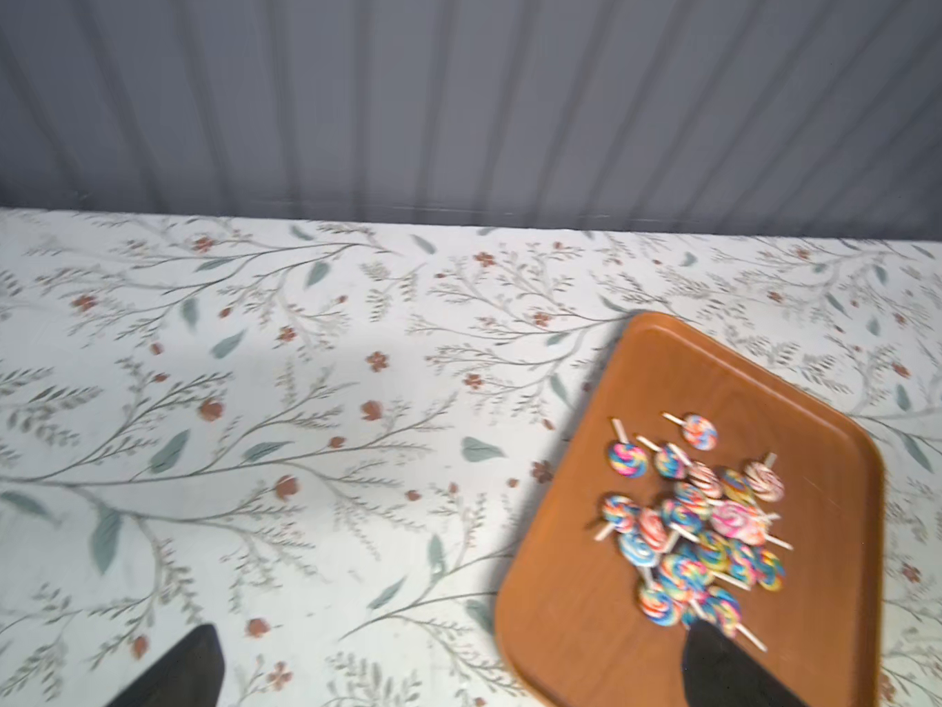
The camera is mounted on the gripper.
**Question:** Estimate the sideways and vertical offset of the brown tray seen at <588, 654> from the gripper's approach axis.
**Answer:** 8.2 centimetres to the right, then 16.7 centimetres down

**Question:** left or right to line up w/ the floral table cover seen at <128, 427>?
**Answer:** left

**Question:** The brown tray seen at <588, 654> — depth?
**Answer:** around 27.0 centimetres

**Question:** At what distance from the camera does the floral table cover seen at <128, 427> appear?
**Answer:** around 29.7 centimetres

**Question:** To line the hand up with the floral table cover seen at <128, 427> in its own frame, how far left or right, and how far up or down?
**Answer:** 20.4 centimetres to the left, then 7.0 centimetres down

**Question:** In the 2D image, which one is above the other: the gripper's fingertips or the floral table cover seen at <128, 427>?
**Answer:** the floral table cover seen at <128, 427>

